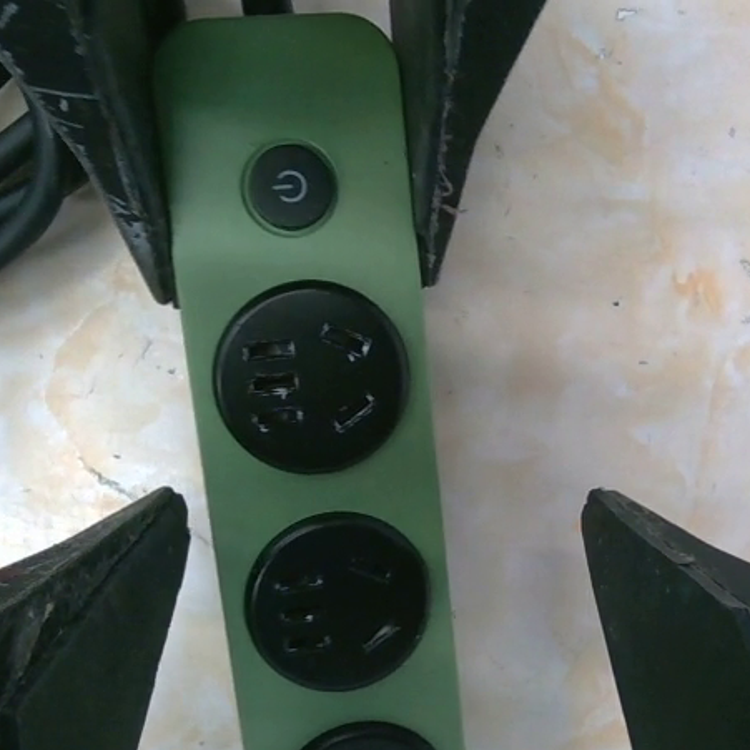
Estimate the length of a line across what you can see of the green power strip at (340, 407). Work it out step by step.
Physical size ~ 4.4 cm
Endpoints: (196, 423), (429, 398)
Size in the image = sqrt((429 - 196)**2 + (423 - 398)**2) = 234 px
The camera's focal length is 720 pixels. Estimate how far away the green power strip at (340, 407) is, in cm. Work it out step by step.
Distance = focal length * physical size / size in the image = 720 * 4.4 / 234 = 13.5 cm
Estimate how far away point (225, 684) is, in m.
0.18
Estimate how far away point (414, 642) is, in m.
0.14
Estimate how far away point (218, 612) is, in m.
0.18
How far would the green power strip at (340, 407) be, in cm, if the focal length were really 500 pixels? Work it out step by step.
Distance = focal length * physical size / size in the image = 500 * 4.4 / 234 = 9.4 cm
